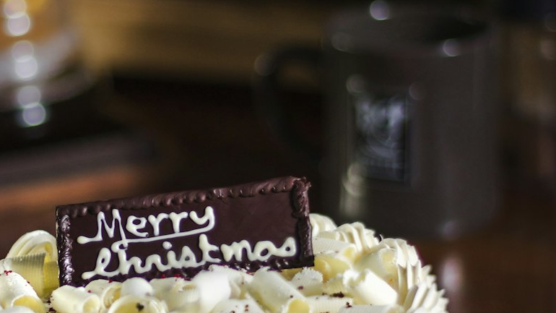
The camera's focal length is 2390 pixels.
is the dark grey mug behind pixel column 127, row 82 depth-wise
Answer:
no
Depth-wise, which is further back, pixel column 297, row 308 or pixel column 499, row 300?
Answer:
pixel column 499, row 300
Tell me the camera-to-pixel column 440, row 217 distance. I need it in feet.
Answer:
approximately 4.1 feet
